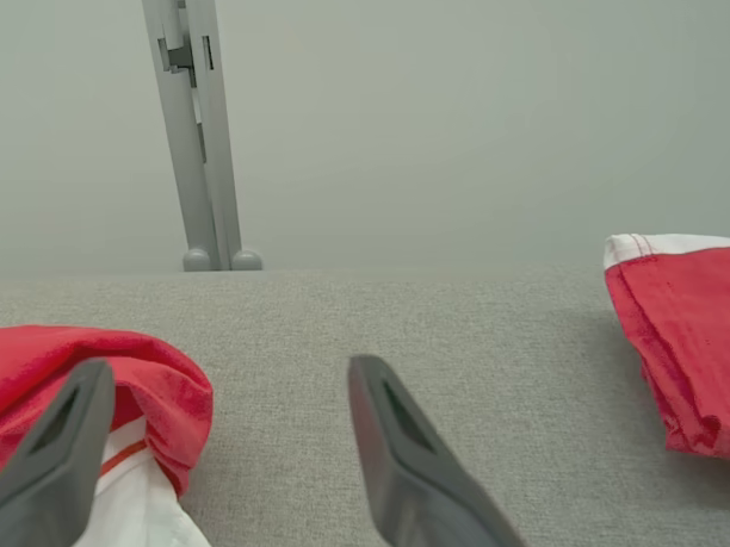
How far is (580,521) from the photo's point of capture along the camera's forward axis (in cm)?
26.0

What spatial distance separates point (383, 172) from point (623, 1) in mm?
266

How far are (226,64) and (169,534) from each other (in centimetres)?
56.1

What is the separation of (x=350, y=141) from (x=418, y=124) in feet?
0.241

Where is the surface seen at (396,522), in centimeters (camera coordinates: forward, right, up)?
(8.6, 0.5, -3.6)

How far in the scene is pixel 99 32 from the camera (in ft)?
2.105

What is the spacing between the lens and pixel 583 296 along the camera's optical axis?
42.6 cm

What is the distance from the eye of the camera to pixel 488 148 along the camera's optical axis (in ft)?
2.335

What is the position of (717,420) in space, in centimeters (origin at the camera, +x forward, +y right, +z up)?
(25.4, 12.8, -5.6)

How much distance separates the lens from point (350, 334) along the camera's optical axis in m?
0.374

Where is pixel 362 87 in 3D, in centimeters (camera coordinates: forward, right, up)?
(67.4, -0.6, 19.9)

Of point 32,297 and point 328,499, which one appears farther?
point 32,297

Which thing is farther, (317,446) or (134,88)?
(134,88)

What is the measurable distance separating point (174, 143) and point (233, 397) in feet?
1.578

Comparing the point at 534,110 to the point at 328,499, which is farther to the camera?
the point at 534,110

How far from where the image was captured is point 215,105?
67.9cm

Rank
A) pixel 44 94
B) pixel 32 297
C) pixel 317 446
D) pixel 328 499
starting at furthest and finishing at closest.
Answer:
1. pixel 44 94
2. pixel 32 297
3. pixel 317 446
4. pixel 328 499

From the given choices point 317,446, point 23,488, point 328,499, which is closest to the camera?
point 23,488

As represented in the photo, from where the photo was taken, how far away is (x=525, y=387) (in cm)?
33.3

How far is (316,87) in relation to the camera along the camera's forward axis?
672 millimetres

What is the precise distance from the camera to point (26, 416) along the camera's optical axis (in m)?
0.203

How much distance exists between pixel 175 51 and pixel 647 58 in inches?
18.84

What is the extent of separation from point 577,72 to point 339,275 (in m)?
0.374
